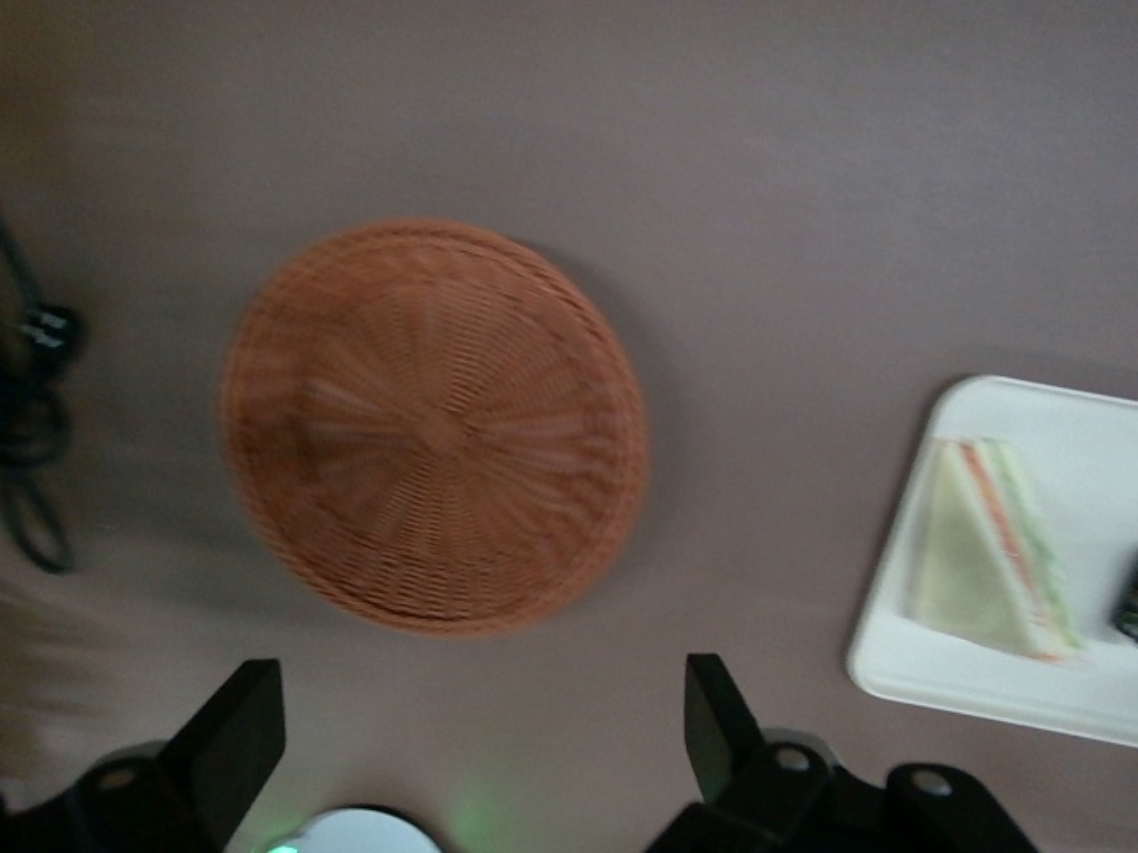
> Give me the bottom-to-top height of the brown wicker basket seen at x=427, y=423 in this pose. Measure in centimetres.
I'd say 5.5 centimetres.
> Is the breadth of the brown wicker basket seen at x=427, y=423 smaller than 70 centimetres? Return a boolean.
true
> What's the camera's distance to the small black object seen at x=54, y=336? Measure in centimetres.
Approximately 50.5 centimetres.
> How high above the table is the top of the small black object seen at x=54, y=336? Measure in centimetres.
It reaches 1.9 centimetres.
